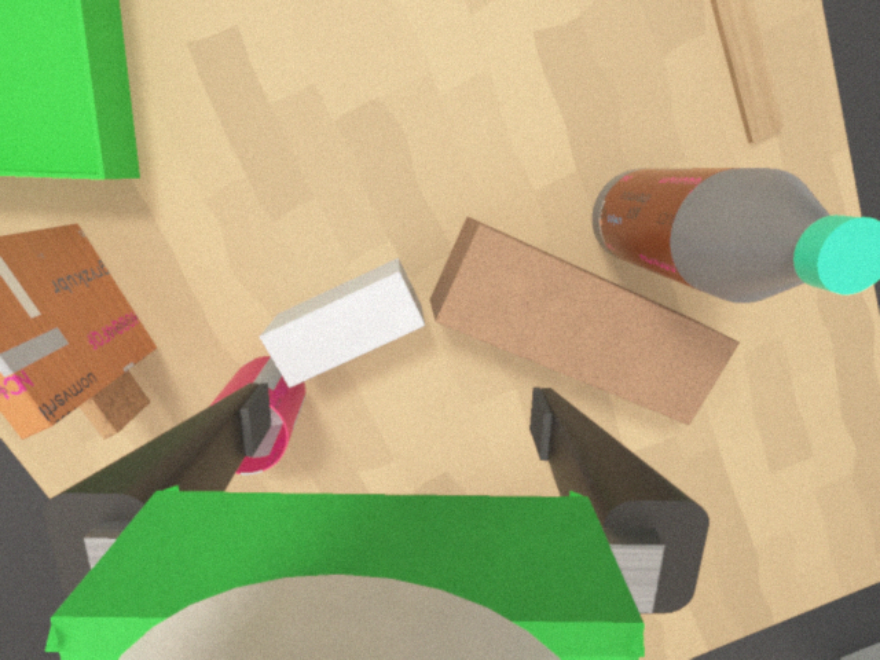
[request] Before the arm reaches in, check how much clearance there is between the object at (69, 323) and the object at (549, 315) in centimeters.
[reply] approximately 20.4 centimetres
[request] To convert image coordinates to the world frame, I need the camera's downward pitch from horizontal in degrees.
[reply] approximately 73 deg
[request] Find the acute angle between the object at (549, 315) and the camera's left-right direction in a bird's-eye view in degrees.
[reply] approximately 24 deg
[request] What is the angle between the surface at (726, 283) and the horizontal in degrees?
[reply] approximately 63 deg
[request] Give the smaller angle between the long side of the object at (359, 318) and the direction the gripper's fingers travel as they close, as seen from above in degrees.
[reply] approximately 25 deg
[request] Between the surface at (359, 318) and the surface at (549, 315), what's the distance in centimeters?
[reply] approximately 12.2 centimetres
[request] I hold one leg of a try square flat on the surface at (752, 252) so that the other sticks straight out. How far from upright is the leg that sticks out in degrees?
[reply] approximately 63 deg
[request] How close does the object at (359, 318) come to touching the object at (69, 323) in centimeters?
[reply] approximately 9.2 centimetres
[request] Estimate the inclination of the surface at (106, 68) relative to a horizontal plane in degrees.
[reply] approximately 90 deg
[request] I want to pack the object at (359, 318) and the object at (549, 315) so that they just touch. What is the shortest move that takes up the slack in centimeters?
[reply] approximately 0.7 centimetres
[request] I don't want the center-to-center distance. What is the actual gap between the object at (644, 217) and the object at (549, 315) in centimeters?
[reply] approximately 1.8 centimetres
